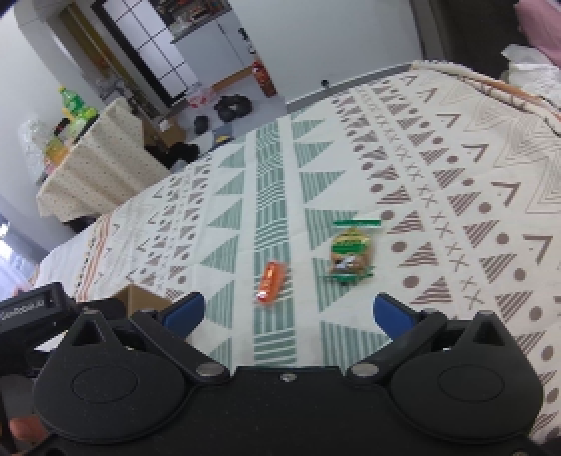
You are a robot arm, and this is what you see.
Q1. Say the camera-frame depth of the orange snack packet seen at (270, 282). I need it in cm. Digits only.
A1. 30.7

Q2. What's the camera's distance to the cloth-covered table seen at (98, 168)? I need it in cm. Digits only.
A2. 74.9

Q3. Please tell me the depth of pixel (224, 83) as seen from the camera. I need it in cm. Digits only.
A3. 232.9

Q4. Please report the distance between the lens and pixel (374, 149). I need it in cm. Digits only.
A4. 37.7

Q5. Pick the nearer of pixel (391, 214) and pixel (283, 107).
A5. pixel (391, 214)

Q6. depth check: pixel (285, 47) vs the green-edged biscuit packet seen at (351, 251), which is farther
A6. pixel (285, 47)

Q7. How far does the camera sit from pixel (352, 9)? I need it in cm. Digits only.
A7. 99.0

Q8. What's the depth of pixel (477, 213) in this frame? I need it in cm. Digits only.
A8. 24.7

